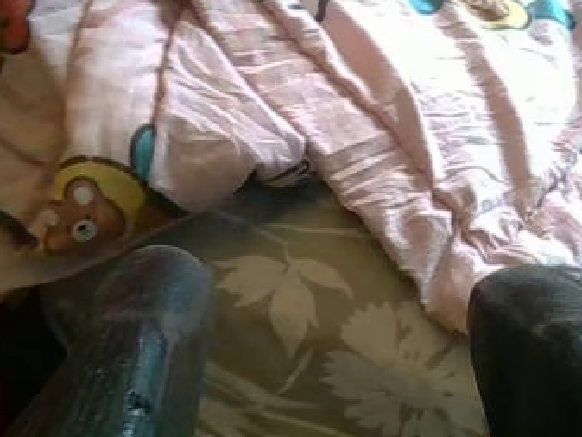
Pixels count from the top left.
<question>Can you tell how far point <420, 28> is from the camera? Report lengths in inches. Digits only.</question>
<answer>21.5</answer>
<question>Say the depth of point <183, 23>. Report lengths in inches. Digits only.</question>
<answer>18.6</answer>
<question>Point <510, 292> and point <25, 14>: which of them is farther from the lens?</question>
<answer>point <25, 14></answer>
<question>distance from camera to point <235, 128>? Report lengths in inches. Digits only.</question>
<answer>16.4</answer>
